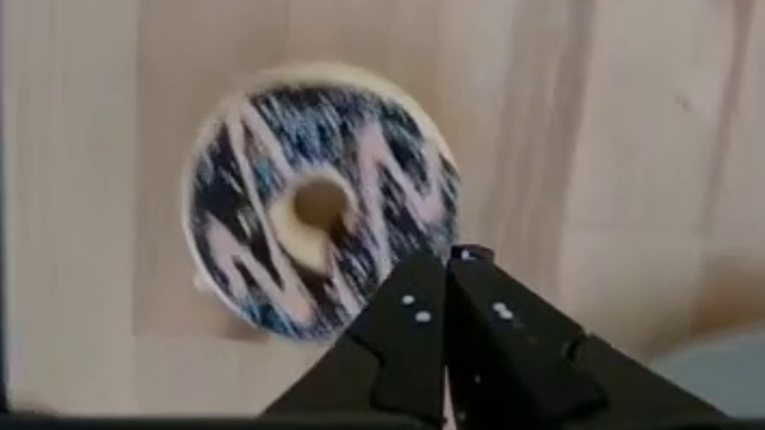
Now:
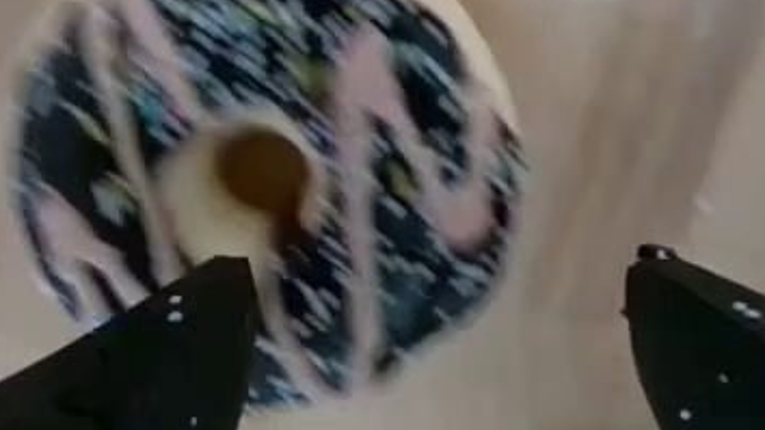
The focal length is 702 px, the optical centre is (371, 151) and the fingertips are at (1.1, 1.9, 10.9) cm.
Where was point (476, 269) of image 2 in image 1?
[439, 234]
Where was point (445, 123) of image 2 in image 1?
[414, 162]
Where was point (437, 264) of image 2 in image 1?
[418, 234]
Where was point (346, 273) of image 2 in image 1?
[372, 245]
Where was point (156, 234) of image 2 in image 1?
[270, 238]
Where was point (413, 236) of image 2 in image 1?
[405, 221]
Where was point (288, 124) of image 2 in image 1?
[335, 171]
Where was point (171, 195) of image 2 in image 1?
[275, 216]
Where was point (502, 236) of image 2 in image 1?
[452, 216]
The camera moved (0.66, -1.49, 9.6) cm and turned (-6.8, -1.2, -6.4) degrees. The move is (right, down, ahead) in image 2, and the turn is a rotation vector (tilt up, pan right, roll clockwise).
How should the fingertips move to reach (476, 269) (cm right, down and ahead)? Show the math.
In image 1: (439, 234)
Lens distortion: small
With the camera's turn undone = (439, 234) rotated by (6.8, 1.2, 6.4) degrees = (448, 158)
Shift in y = 158 − 269 = -111 px
Pixels from centre = 158 − 151 = 7 px
Depth = (focal length × move down − pixels from centre × move ahead) / shift = (702 × (-1.49) − 7 × 9.6) / (-111) = (-1045.98 − 67.2) / (-111) = -1113.18 / (-111) = 10.0 cm
Right of the camera = (x − centre x) × depth / focal length = (476 − 371) × 10.0 / 702 = 1.5 cm
Down from the camera = (y − centre y) × depth / focal length = (269 − 151) × 10.0 / 702 = 1.7 cm
Offset = (right, down, depth) − fingertips = (1.5, 1.7, 10.0) − (1.1, 1.9, 10.9) = (0.4, -0.2, -0.9) cm
Between the fingers? yes
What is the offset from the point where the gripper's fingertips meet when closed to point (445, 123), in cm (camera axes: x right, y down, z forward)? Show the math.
In image 1: (414, 162)
Lens distortion: small
With the camera's turn undone = (414, 162) rotated by (6.8, 1.2, 6.4) degrees = (432, 84)
Shift in y = 84 − 123 = -39 px
Pixels from centre = 84 − 151 = -67 px
Depth = (focal length × move down − pixels from centre × move ahead) / shift = (702 × (-1.49) − (-67) × 9.6) / (-39) = (-1045.98 − (-643.2)) / (-39) = -402.78 / (-39) = 10.3 cm
Right of the camera = (x − centre x) × depth / focal length = (445 − 371) × 10.3 / 702 = 1.1 cm
Down from the camera = (y − centre y) × depth / focal length = (123 − 151) × 10.3 / 702 = -0.4 cm
Offset = (right, down, depth) − fingertips = (1.1, -0.4, 10.3) − (1.1, 1.9, 10.9) = (0.0, -2.3, -0.6) cm
Between the fingers? no
